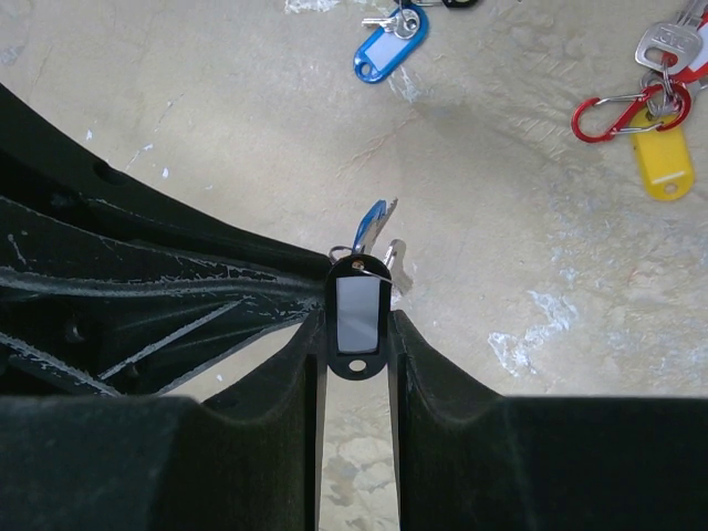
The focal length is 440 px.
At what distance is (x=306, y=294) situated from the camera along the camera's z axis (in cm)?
14.9

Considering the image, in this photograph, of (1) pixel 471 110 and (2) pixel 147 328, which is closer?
(2) pixel 147 328

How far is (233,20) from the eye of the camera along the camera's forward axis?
10.56 inches

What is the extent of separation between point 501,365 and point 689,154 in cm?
15.5

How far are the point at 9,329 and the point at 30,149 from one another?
43 millimetres

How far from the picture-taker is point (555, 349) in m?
0.266

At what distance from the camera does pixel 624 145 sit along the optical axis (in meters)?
0.225

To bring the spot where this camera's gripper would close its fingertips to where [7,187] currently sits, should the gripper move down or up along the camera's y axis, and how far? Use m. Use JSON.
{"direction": "up", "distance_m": 0.035}

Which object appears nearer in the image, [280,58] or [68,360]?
[68,360]

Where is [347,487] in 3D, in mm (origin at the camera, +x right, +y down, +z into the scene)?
(-11, 173, 346)

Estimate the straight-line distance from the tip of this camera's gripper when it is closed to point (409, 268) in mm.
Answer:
135

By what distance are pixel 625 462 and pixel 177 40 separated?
0.333 m

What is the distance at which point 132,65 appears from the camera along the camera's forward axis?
29.8 cm

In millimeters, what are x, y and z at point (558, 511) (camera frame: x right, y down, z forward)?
(14, 17, 30)

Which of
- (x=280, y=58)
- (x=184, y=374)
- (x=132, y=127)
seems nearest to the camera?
(x=184, y=374)

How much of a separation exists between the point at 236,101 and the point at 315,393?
0.779 feet

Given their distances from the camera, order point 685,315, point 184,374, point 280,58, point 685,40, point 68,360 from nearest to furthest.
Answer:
point 68,360, point 184,374, point 685,40, point 685,315, point 280,58

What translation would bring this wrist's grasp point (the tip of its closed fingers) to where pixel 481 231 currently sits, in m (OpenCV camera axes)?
(0.073, -0.039, 0.110)

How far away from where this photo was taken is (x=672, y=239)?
0.757ft

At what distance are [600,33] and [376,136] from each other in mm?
126

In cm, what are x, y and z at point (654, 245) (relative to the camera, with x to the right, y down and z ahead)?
(16.0, -1.4, 23.4)

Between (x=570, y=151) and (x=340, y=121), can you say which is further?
(x=340, y=121)

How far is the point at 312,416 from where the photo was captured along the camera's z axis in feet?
0.324

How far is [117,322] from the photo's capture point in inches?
5.21

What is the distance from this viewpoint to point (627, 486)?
0.030 metres

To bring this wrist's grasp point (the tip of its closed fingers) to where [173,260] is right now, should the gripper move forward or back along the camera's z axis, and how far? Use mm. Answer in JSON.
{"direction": "back", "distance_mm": 30}

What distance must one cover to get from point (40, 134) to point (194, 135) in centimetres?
20.2
